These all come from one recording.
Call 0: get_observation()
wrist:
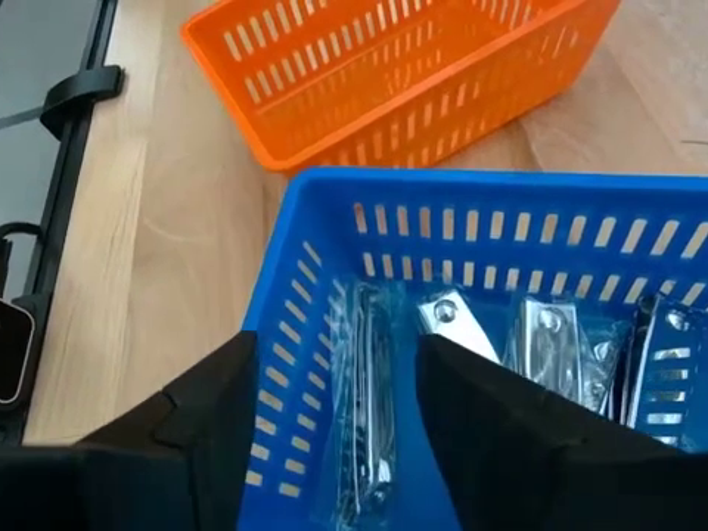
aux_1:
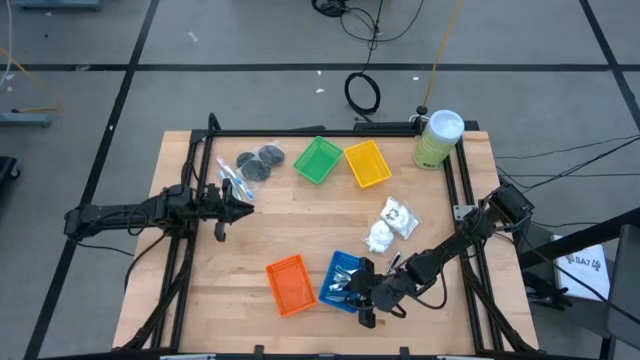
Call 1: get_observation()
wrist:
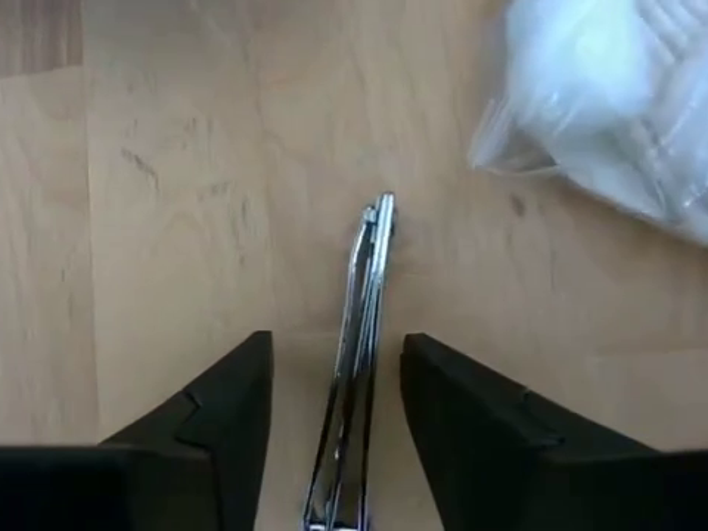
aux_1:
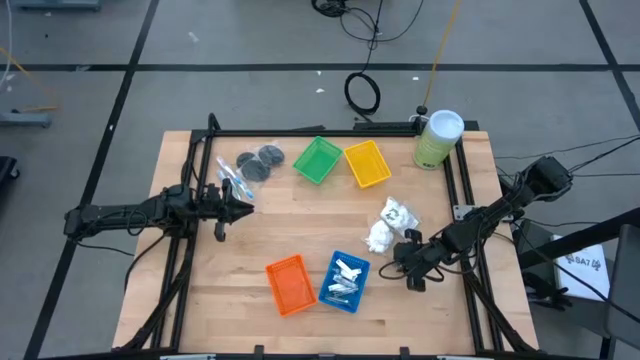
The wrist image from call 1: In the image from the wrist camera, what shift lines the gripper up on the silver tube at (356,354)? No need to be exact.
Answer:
5 mm right and 1 mm down
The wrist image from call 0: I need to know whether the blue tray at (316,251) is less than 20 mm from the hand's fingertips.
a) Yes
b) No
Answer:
b
